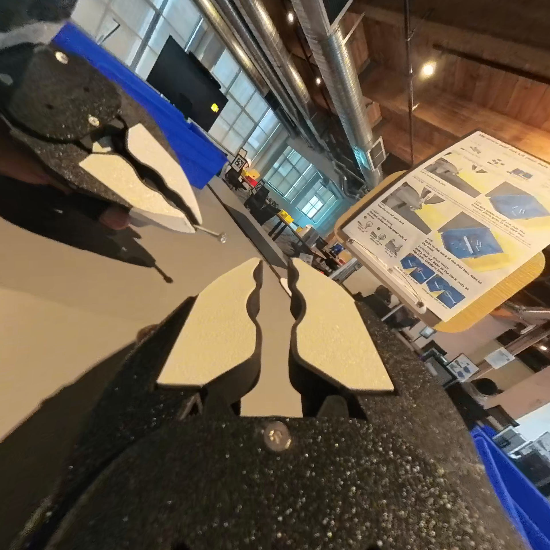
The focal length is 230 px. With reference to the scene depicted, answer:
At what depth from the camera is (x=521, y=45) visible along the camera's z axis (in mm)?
1616

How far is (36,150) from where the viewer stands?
0.148 m

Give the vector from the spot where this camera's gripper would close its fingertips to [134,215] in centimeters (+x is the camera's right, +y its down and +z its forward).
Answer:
(-11.5, -3.9, 4.7)

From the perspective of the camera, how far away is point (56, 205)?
0.218m

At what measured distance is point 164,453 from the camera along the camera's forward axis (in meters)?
0.046

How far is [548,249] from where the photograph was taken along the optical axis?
9.879ft

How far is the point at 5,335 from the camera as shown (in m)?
0.124

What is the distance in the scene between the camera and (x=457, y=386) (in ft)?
8.239

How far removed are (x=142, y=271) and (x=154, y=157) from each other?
4.26 inches

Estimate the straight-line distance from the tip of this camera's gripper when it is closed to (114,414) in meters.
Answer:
0.105

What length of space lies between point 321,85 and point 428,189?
16.913 feet

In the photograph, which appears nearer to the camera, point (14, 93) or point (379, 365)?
point (379, 365)

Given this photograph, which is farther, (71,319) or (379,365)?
(71,319)

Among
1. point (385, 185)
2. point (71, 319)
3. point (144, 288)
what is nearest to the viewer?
point (71, 319)

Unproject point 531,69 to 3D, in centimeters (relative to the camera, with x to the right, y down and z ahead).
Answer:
(227.5, -181.9, 204.5)

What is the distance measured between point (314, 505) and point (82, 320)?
182 mm

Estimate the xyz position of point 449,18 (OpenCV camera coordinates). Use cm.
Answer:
(141.2, -208.1, 187.2)

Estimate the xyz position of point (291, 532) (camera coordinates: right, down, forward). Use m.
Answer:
(0.003, 0.041, 0.037)

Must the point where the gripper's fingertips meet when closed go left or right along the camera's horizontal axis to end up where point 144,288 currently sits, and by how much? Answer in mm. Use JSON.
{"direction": "left", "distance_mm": 122}

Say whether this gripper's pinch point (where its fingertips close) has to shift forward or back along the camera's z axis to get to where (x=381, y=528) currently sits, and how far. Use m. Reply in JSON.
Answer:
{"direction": "back", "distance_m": 0.105}

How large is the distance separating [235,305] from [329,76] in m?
3.815

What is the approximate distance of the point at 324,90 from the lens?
4.424 m

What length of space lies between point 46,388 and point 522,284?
0.622 meters

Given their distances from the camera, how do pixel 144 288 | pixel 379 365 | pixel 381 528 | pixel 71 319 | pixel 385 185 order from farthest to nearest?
pixel 385 185
pixel 144 288
pixel 71 319
pixel 379 365
pixel 381 528

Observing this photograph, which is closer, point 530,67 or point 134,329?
point 134,329

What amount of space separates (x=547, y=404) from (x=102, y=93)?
787.2 cm

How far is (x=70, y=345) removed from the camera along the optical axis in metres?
0.141
